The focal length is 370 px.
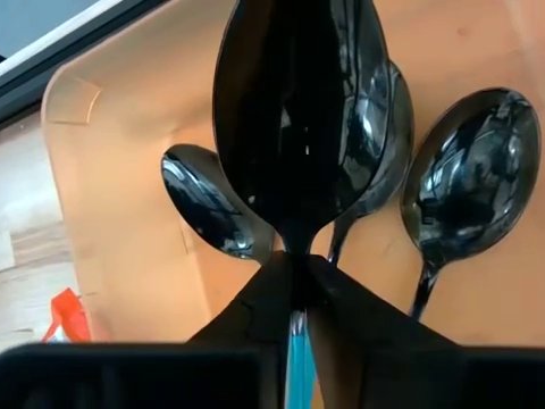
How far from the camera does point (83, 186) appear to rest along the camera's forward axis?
153 millimetres

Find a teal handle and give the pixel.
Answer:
[299,369]

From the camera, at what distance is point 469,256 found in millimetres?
138

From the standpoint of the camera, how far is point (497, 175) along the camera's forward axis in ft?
0.402

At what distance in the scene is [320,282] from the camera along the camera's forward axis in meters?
0.086

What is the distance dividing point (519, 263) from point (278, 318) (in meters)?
0.120

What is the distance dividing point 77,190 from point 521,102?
0.547 feet

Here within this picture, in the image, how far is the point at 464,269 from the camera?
0.149 meters

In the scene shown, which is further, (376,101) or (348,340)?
(376,101)

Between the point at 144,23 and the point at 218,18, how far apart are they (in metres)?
0.027

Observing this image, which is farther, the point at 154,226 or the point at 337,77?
the point at 154,226

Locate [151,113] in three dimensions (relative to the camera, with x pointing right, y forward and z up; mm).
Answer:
(-63, 190, 47)

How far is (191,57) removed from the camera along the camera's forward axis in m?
0.155

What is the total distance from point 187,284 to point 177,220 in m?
0.035

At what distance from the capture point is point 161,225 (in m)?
0.206

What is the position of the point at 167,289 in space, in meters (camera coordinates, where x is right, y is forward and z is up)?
(-0.059, 0.205, -0.047)

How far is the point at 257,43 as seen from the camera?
0.278 feet

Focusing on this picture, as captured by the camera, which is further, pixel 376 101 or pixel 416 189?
pixel 416 189
